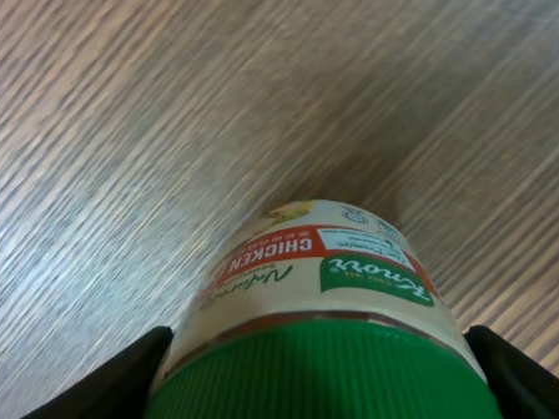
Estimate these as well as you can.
Question: how far away is the jar seen at x=320, y=269 from the camera in this shot
Give it in m. Digits only.
Answer: 0.077

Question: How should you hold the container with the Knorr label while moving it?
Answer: Grip it firmly around its sides and keep it upright so nothing spills if the lid is loose.

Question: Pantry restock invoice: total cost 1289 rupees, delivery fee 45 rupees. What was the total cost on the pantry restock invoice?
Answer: The total cost was 1289 rupees.

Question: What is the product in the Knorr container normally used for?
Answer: It is normally used as a seasoning to add chicken flavour to food.

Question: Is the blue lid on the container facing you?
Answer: The lid facing me is green, not blue.

Question: As seen in the photo, which lies farther from the camera: the green lid seen at x=328, y=379 or the spot at pixel x=502, y=243?
Answer: spot at pixel x=502, y=243

